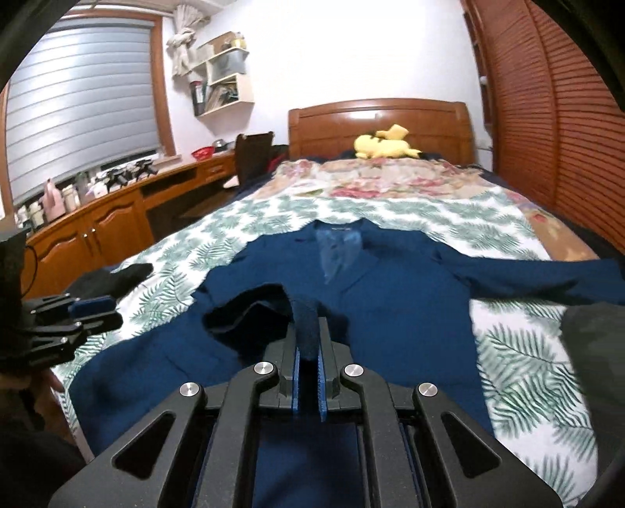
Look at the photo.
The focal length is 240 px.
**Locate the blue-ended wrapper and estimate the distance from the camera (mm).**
not in view

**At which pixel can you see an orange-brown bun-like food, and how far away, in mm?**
not visible

